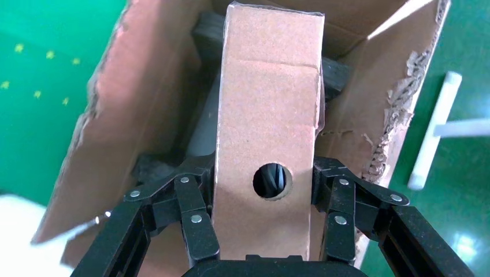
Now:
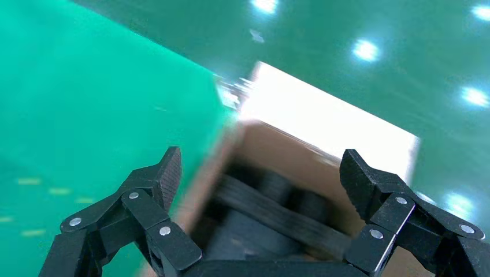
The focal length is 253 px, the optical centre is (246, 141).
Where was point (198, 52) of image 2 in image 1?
out of view
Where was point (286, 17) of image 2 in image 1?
out of view
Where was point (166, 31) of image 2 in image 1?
out of view
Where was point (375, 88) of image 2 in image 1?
out of view
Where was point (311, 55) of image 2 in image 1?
out of view
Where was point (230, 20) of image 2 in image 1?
out of view
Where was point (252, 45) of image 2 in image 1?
out of view
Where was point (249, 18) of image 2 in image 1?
out of view
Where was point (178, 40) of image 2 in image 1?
out of view
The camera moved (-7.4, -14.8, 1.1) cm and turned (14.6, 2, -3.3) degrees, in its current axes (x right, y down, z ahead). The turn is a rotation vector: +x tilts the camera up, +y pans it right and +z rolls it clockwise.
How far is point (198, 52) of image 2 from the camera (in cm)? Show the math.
In image 1: out of view, so can't triangulate
Estimated depth ≈ 56.7 cm
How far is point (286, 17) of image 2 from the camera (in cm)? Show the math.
In image 1: out of view, so can't triangulate
Estimated depth ≈ 60.8 cm
